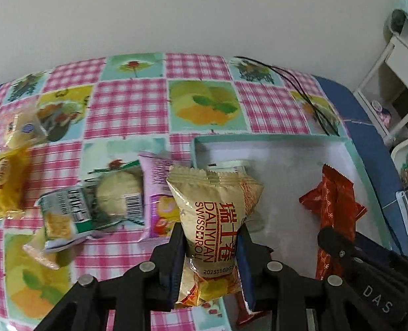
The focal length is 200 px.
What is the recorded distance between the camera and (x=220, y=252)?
0.316 feet

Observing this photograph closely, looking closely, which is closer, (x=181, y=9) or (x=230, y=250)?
(x=230, y=250)

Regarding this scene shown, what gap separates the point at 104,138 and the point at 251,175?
199 mm

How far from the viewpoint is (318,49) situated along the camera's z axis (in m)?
0.405

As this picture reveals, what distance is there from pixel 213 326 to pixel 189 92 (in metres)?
0.321

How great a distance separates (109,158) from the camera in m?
0.236

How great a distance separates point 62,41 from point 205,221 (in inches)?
17.49

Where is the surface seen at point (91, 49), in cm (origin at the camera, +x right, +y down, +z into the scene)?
(-22.8, -24.0, 31.7)

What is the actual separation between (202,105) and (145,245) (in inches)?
8.37

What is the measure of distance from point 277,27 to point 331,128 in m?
0.254

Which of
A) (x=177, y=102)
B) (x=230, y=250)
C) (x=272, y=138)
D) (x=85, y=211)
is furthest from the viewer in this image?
(x=177, y=102)

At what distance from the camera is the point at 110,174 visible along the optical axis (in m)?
0.204

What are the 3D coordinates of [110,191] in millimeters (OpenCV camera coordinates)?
(-98, 26, 195)

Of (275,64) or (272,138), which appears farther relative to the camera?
(275,64)

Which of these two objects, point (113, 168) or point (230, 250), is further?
point (113, 168)

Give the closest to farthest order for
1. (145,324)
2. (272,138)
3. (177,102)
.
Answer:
(145,324), (272,138), (177,102)

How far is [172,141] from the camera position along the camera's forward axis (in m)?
0.264

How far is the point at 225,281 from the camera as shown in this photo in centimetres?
9.8

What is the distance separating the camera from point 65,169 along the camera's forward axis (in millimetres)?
217

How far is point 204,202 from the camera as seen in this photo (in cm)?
10.3

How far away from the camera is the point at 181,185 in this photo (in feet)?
0.360

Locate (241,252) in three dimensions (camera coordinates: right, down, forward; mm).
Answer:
(18, 41, 90)

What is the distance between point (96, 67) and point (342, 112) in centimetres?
54.6
